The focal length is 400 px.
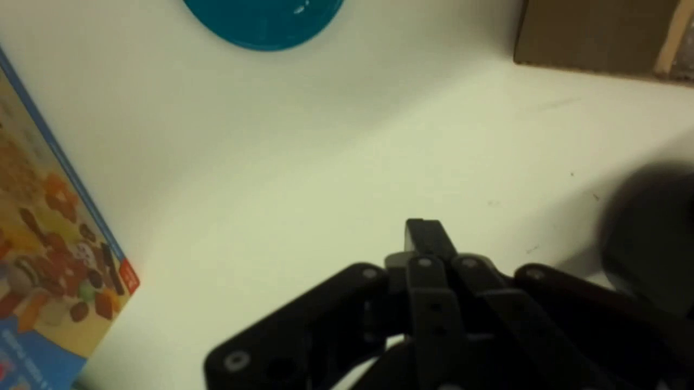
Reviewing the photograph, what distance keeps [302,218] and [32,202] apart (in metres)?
0.16

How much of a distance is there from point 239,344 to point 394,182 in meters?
0.20

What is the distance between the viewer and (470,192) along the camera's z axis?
0.29 m

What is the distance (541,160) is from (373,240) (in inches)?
5.18

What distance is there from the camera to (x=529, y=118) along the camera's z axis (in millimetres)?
265

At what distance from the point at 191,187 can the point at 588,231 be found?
292mm

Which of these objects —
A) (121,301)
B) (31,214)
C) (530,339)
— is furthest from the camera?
(121,301)

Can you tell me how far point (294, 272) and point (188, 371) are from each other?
5.45 inches

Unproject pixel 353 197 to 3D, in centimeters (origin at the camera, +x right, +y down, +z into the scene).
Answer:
(0.3, 0.1, 28.4)

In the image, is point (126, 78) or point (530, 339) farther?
point (126, 78)

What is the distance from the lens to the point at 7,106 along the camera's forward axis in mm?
224

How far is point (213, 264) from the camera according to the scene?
11.84 inches

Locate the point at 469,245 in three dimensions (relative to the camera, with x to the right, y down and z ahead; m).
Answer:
(0.092, 0.038, 0.304)

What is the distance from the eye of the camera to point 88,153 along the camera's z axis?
26.0cm

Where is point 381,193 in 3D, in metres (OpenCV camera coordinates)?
(0.023, -0.002, 0.283)

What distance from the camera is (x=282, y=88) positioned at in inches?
9.85

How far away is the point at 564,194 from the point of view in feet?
0.94

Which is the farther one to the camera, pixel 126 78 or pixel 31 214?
pixel 126 78

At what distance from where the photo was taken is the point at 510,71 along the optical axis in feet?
0.83

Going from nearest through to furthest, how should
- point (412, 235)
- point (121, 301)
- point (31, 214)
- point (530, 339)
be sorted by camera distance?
point (530, 339)
point (412, 235)
point (31, 214)
point (121, 301)

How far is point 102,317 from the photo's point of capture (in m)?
0.25

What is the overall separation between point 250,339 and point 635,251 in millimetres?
293
